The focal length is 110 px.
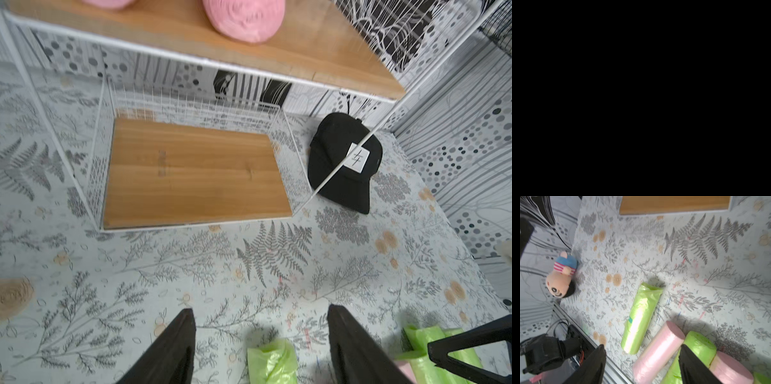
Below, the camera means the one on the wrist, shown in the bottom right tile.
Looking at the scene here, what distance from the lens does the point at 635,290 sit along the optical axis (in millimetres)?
304

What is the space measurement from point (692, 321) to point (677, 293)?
64 mm

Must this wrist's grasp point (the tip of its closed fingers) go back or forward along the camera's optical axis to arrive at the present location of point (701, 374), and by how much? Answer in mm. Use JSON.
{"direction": "back", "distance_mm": 31}

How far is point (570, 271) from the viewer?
1.418 ft

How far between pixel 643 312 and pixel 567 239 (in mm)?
574

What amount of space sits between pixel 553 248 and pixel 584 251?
0.19m

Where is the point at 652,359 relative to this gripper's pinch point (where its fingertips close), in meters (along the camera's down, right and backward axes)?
(0.084, 0.016, -0.124)

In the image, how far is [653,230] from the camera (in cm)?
28.4

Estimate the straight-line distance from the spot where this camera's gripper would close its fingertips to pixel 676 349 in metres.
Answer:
0.14

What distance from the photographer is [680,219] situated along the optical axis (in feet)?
0.82

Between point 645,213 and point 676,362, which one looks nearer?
point 676,362

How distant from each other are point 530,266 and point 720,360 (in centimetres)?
72.5

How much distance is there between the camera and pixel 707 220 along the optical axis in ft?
0.73

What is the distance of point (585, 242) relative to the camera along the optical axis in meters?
0.45

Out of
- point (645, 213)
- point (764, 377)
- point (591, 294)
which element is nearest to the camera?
point (764, 377)

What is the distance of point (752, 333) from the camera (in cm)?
18.2

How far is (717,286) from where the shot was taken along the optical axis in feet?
0.68

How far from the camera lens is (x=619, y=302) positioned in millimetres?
332

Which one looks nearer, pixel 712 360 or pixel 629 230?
pixel 712 360

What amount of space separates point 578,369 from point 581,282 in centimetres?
45.9

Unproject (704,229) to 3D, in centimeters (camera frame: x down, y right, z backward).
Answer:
(-11.8, 12.3, -22.4)

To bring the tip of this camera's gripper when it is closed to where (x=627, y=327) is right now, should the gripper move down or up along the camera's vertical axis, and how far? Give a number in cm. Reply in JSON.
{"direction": "down", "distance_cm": 3.3}

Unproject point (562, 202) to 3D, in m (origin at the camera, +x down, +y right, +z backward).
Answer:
(-0.376, -0.385, -0.475)

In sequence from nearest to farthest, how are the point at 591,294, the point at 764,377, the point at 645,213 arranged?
the point at 764,377 < the point at 645,213 < the point at 591,294

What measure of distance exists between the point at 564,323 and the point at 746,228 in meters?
0.70

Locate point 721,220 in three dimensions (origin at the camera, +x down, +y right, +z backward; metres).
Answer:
(-0.126, 0.148, -0.210)

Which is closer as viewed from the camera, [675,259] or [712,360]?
[712,360]
